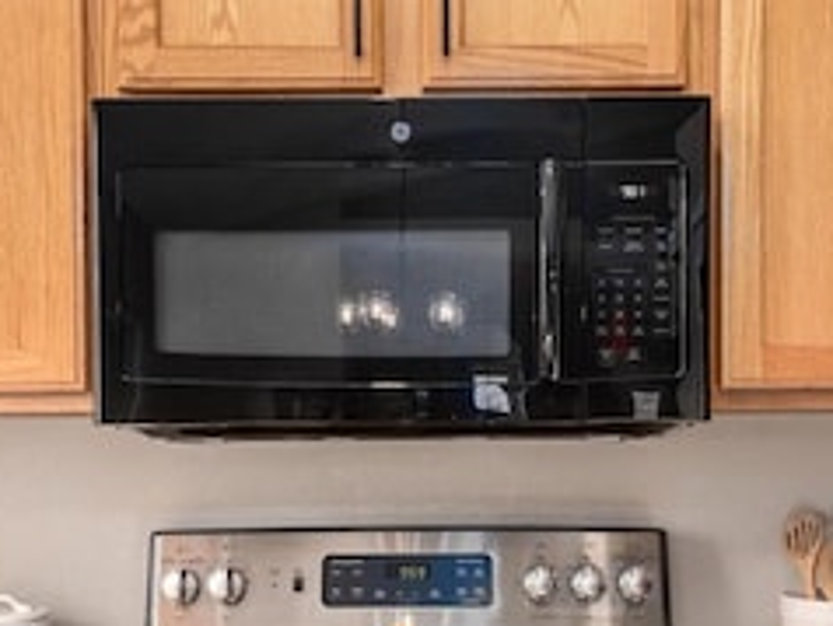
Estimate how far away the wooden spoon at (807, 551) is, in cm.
192.4
